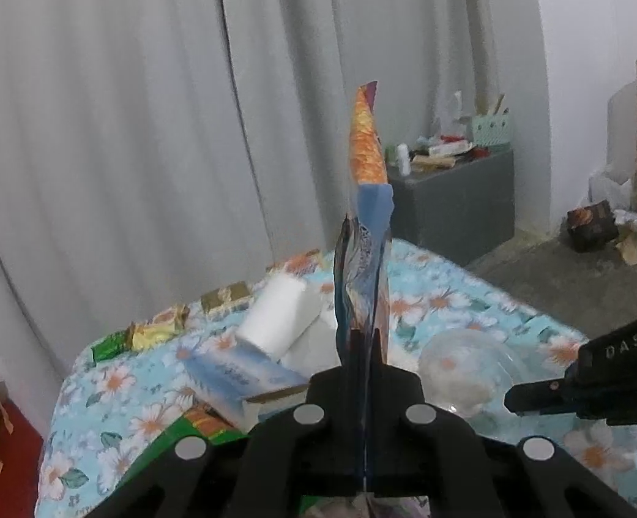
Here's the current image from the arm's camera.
From where this photo was taken, how far away is the point at (536, 188)? -> Approximately 1388 mm.
what's the real distance the point at (528, 345) to the point at (219, 250) -> Approximately 993 mm.
The point at (394, 429) vs the point at (219, 250): is the first one farther from the camera? -> No.
Compared with the point at (297, 100), is the point at (472, 119) farther from the camera? -> Yes.
Is the distance from the camera to the point at (605, 173) greater than the distance to the point at (528, 345)? -> Yes.
